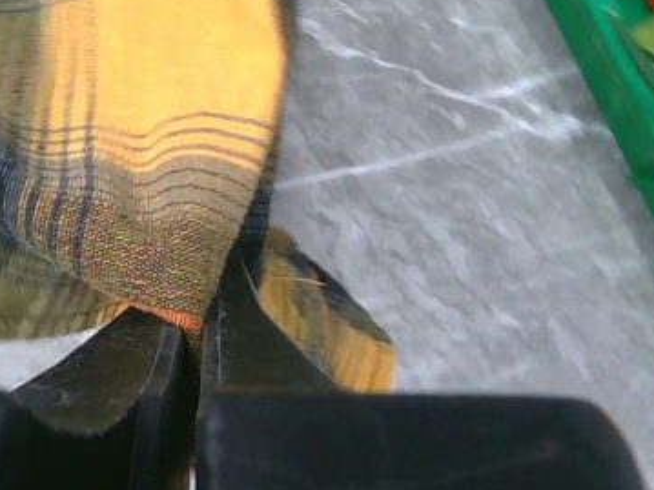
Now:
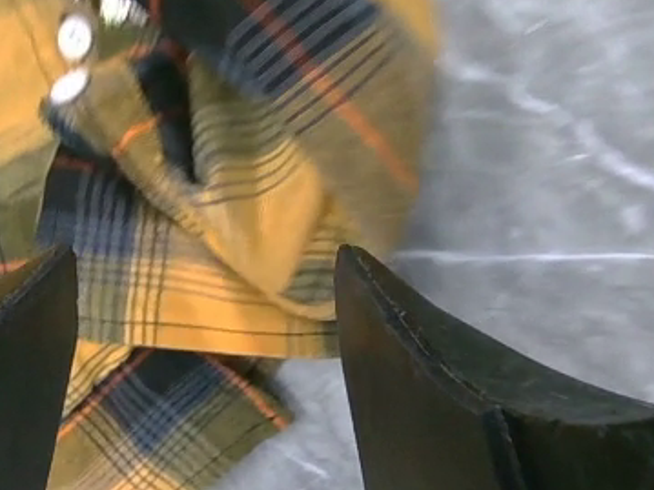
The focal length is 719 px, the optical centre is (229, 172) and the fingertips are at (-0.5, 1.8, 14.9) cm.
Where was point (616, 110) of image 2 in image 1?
[432, 60]
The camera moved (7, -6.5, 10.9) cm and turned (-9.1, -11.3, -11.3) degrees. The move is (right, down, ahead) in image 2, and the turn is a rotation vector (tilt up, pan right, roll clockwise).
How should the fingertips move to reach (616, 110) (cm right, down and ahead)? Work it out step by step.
In image 1: (432, 60)
Lens distortion: small
Corrected for the turn = (432, 60) rotated by (9.1, 11.3, 11.3) degrees = (640, -13)
Disparity in y = -13 - 110 = -123 px
Pixels from centre = -13 - 172 = -185 px
Depth = (focal length * move down - pixels from centre * move ahead) / disparity = (719 * (-6.5) - (-185) * 10.9) / (-123) = (-4673.5 - (-2016.5)) / (-123) = -2657 / (-123) = 21.6 cm
Right of the camera = (x - centre x) * depth / focal length = (616 - 229) * 21.6 / 719 = 11.6 cm
Down from the camera = (y - centre y) * depth / focal length = (110 - 172) * 21.6 / 719 = -1.9 cm
Offset = (right, down, depth) - fingertips = (11.6, -1.9, 21.6) - (-0.5, 1.8, 14.9) = (12.1, -3.7, 6.7) cm
Between the fingers? no
